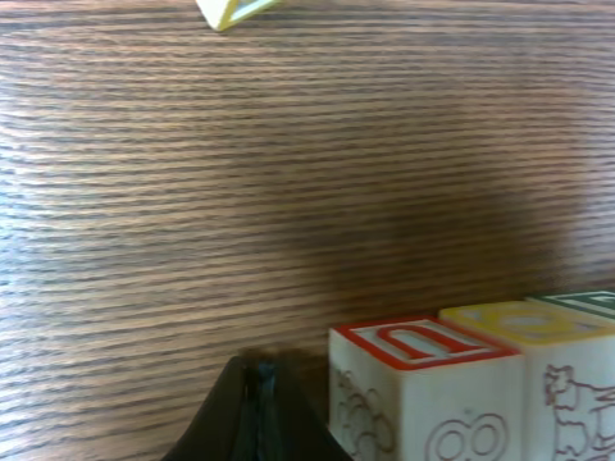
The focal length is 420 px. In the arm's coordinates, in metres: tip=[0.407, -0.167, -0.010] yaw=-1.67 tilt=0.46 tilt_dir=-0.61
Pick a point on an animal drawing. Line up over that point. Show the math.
Animal drawing: at (579, 414)
Going straight down, the gripper lands at: (251, 371)
Error right in the picture ≈ 0.064 m
Error up in the picture ≈ -0.003 m
Picture right, in the arm's axes = (cos(yaw), sin(yaw)) = (cos(-1.67), sin(-1.67)) = (-0.099, -0.995)
Picture up, in the arm's axes = (-sin(yaw), cos(yaw)) = (0.995, -0.099)
Move = error right × picture right + error up × picture up = 0.064 × (-0.099, -0.995) + (-0.003) × (0.995, -0.099) = (-0.009, -0.063) m
Target = tip + move = (0.407, -0.167) + (-0.009, -0.063) = (0.398, -0.230) m
Length of the move = √((-0.009)² + (-0.063)²) = 0.064 m
Lined up to begin with (within 0.02 m)? 0.064 ≥ 0.02, so no
